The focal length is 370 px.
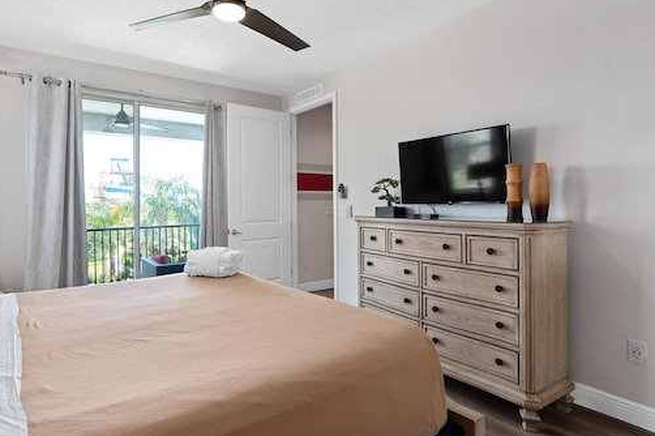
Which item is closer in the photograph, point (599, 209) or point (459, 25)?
point (599, 209)

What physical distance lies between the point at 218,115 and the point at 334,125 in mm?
1370

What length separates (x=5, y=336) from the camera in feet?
4.05

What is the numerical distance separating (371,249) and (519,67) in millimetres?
1633

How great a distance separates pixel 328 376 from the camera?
1.12 m

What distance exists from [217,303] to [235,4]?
1.48m

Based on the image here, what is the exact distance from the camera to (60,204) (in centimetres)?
317

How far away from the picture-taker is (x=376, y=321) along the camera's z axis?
1.53m

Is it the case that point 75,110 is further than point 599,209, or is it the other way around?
point 75,110

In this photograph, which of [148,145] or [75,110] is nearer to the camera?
[75,110]

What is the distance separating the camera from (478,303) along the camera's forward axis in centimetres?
234

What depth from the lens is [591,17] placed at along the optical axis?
7.42 ft

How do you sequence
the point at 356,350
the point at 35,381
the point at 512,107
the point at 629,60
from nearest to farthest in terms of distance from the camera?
the point at 35,381 → the point at 356,350 → the point at 629,60 → the point at 512,107

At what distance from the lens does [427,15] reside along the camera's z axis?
2851 millimetres

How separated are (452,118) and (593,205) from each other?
3.73ft

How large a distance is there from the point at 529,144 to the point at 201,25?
2.56 m

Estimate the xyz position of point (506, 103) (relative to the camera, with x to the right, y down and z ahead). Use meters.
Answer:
(1.22, -0.79, 2.67)

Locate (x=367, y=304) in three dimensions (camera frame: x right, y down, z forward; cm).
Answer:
(30, 69, 307)

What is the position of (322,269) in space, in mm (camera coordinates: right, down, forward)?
(-86, 708, 5237)

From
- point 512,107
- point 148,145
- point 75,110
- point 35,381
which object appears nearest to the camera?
point 35,381

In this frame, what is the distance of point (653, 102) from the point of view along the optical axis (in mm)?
2087

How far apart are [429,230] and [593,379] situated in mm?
1206

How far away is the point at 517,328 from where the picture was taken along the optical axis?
7.12 feet
